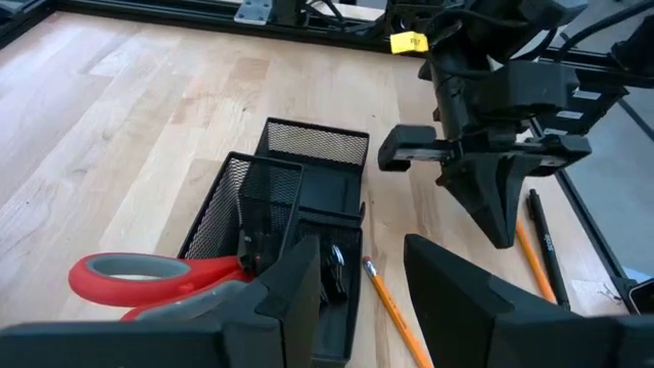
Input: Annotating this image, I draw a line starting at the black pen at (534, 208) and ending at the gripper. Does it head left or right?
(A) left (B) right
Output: A
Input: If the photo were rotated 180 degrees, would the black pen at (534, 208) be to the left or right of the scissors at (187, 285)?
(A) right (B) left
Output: B
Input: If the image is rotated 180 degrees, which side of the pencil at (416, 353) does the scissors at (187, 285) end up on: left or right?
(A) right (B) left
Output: A
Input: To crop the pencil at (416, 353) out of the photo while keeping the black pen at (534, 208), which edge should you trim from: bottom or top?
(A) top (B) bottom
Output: B
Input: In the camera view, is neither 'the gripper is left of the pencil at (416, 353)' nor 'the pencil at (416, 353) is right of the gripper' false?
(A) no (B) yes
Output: B
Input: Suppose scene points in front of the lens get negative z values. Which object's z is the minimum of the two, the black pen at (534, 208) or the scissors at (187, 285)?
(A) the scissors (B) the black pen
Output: B
